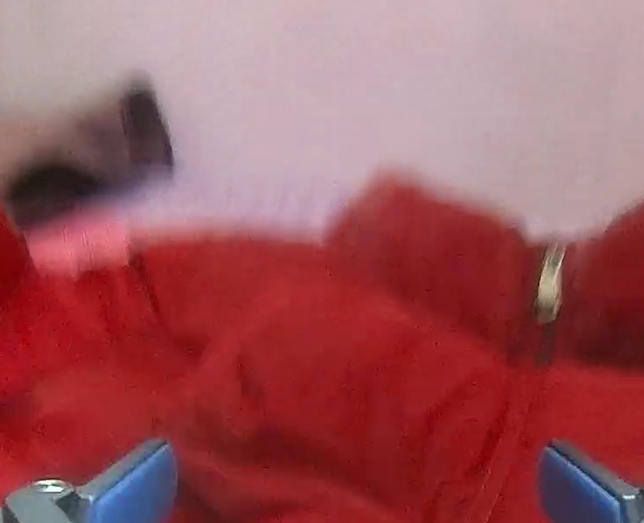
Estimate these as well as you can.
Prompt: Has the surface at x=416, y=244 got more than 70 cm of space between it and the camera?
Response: no

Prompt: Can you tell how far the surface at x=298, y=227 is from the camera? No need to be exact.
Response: roughly 51 cm

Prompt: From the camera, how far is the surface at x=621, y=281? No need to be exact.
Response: roughly 27 cm

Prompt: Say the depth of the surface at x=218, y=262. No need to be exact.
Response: roughly 29 cm

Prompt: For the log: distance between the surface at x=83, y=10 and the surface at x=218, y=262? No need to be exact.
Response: roughly 55 cm

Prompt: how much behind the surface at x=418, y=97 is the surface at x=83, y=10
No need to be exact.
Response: roughly 16 cm

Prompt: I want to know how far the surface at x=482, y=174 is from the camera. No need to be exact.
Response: roughly 53 cm

